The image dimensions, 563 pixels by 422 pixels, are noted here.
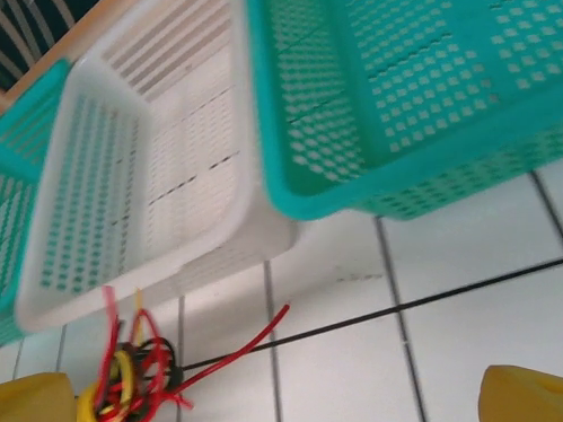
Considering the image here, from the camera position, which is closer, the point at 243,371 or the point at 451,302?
the point at 451,302

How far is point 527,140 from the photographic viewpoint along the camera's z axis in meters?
0.23

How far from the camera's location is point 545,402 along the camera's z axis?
0.07m

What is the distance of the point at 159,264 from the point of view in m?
0.28

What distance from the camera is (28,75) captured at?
0.64 meters

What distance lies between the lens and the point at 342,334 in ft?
0.99

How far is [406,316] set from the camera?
280 millimetres

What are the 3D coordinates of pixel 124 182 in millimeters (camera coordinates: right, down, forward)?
(-178, -32, 500)

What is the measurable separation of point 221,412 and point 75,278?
7.37 inches

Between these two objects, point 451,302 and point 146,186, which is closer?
point 451,302

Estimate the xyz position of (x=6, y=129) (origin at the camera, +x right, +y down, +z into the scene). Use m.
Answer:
(-0.411, -0.122, 0.649)

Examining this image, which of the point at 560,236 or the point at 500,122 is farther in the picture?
the point at 560,236

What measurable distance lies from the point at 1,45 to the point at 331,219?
1.764 ft

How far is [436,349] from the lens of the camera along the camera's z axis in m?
0.26

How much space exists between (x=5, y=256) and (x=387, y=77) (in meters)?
0.57

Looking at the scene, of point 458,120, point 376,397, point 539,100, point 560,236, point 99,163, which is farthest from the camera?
point 99,163

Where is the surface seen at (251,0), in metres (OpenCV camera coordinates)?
(-0.023, -0.157, 0.337)

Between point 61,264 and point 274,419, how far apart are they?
241 mm

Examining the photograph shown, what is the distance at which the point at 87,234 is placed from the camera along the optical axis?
43.6 cm

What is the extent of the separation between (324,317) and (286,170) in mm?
122

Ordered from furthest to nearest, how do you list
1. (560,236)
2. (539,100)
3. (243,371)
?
(243,371) > (560,236) > (539,100)

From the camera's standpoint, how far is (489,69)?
0.32m

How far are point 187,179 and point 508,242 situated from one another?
1.043ft
